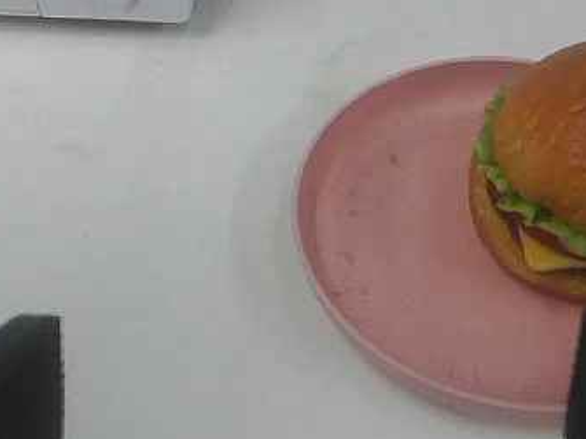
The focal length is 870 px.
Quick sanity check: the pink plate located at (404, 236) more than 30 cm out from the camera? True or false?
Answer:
true
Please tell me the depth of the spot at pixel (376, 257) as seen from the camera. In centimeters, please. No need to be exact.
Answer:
43 cm
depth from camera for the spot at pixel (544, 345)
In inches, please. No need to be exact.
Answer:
16 in
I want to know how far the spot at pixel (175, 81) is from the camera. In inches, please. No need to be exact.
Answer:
20 in
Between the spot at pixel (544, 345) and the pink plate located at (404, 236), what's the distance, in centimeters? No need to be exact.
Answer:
9 cm
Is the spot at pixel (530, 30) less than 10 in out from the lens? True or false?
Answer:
false
